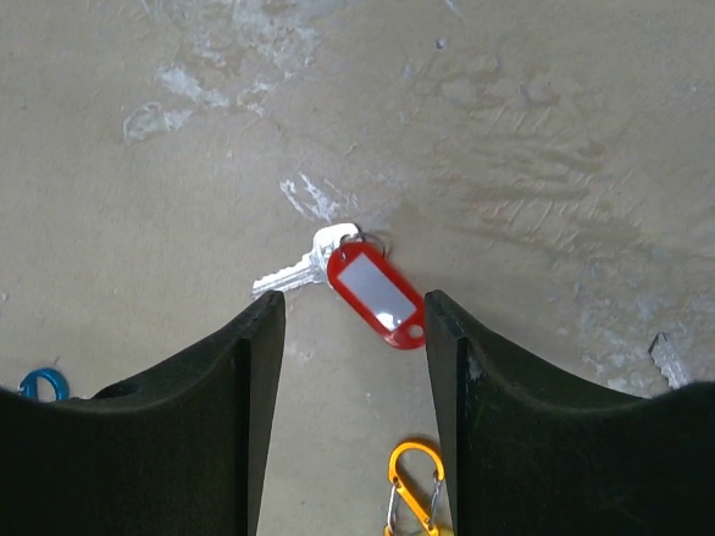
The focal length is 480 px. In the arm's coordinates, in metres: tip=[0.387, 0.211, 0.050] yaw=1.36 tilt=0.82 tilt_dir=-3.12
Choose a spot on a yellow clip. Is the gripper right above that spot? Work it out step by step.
Yellow clip: at (402, 492)
Spot straight below the gripper: (375, 282)
Gap right in the image ≈ 0.009 m
Gap up in the image ≈ -0.085 m
Image right, in the arm's axes = (cos(yaw), sin(yaw)) = (cos(1.36), sin(1.36)) = (0.209, 0.978)
Image up, in the arm's axes = (-sin(yaw), cos(yaw)) = (-0.978, 0.209)
Move = gap right × image right + gap up × image up = 0.009 × (0.209, 0.978) + (-0.085) × (-0.978, 0.209) = (0.085, -0.009) m
Target = tip + move = (0.387, 0.211) + (0.085, -0.009) = (0.472, 0.202) m
Length of the move = √(0.085² + (-0.009)²) = 0.085 m
Lined up (within 0.02 m)? 0.085 ≥ 0.02, so no
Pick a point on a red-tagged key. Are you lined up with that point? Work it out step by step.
Red-tagged key: at (366, 280)
Spot straight below the gripper: (375, 282)
Gap right in the image ≈ -0.003 m
Gap up in the image ≈ 0.000 m
Image right, in the arm's axes = (cos(yaw), sin(yaw)) = (cos(1.36), sin(1.36)) = (0.209, 0.978)
Image up, in the arm's axes = (-sin(yaw), cos(yaw)) = (-0.978, 0.209)
Move = gap right × image right + gap up × image up = -0.003 × (0.209, 0.978) + 0.000 × (-0.978, 0.209) = (-0.001, -0.003) m
Target = tip + move = (0.387, 0.211) + (-0.001, -0.003) = (0.386, 0.208) m
Length of the move = √((-0.001)² + (-0.003)²) = 0.003 m
Lined up (within 0.02 m)? 0.003 < 0.02, so yes
